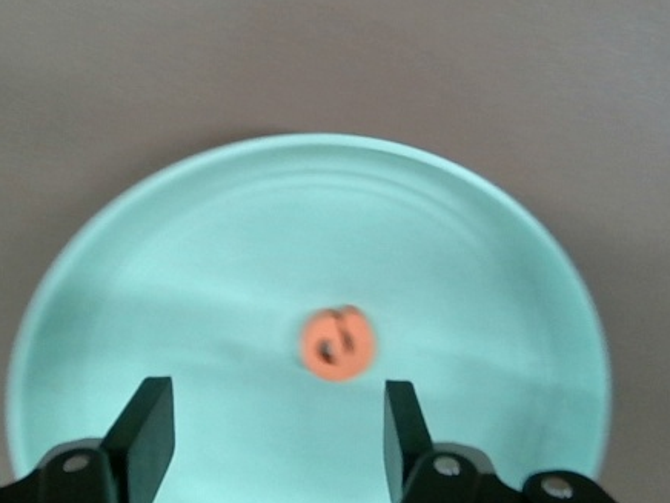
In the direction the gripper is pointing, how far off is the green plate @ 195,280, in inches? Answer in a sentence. For the fingertips to be even with the green plate @ 195,280, the arm must advance 1.7 in.
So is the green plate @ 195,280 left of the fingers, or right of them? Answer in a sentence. To grasp the green plate @ 195,280, the jaws have to slide left.
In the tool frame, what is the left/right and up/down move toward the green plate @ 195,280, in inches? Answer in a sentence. To center the green plate @ 195,280 on the tool axis, the gripper moves 1.2 in left and 1.0 in up.
